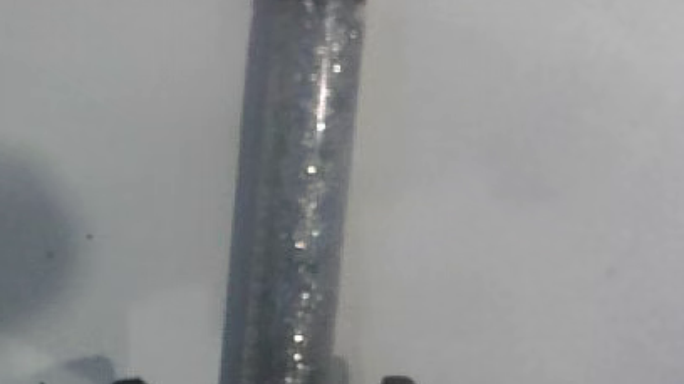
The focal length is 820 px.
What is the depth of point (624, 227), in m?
0.132
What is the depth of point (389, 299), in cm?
13.5
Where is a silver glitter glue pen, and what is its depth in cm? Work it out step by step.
Location: (295, 280)
Opposite edges: (233, 230), (342, 241)
Span in pixels = √((342 - 233)² + (241 - 230)²) = 110 px
Physical span ≈ 1.8 cm
Depth = focal length × physical span / span in pixels = 820 × 1.8 / 110 = 13.4 cm
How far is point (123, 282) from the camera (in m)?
0.139
